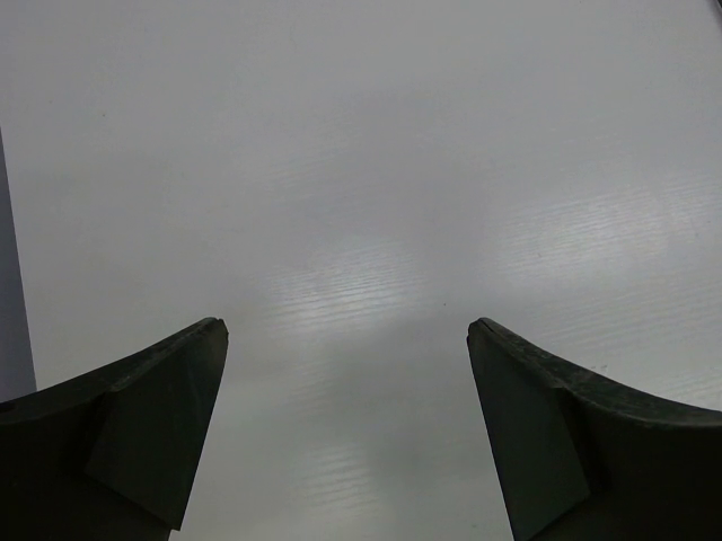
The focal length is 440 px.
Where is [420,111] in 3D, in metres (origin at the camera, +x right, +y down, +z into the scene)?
(0.037, -0.110, 0.291)

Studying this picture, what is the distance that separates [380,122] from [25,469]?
270mm

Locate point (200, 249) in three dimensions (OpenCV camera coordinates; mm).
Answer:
(-108, -18, 290)

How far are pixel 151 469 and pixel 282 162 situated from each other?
8.94 inches

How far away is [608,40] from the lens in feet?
0.947

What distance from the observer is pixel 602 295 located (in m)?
0.273

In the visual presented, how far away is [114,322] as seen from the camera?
0.288 metres

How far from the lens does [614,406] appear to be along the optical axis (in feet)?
0.243

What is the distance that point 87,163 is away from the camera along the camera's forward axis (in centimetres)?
29.9

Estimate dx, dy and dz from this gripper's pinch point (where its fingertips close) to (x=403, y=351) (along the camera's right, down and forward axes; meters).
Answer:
(0.030, 0.030, 0.127)

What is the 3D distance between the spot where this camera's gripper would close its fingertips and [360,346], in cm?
13.2

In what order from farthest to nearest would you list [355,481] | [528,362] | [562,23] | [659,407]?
[562,23] → [355,481] → [528,362] → [659,407]

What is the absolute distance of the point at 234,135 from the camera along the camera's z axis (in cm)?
29.6

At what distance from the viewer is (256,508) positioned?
10.74 inches

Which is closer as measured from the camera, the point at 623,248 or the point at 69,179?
the point at 623,248

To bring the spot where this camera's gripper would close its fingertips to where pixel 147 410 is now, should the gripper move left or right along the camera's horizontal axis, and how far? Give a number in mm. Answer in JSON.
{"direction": "left", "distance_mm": 42}

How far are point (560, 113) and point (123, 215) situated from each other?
0.297 meters

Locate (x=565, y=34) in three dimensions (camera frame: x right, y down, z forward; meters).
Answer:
(0.134, -0.161, 0.290)

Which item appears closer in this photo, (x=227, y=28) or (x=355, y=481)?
(x=355, y=481)

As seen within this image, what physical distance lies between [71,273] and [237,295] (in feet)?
0.378

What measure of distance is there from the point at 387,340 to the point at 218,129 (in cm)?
18.1

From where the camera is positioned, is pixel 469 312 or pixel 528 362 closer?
pixel 528 362

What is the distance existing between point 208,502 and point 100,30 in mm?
329

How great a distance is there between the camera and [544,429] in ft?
0.297

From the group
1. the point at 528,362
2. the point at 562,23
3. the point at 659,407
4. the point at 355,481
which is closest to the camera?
the point at 659,407

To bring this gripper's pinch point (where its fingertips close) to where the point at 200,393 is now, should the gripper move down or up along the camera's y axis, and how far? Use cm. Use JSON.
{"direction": "down", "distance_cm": 1.8}

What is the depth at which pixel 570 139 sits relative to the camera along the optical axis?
284 millimetres
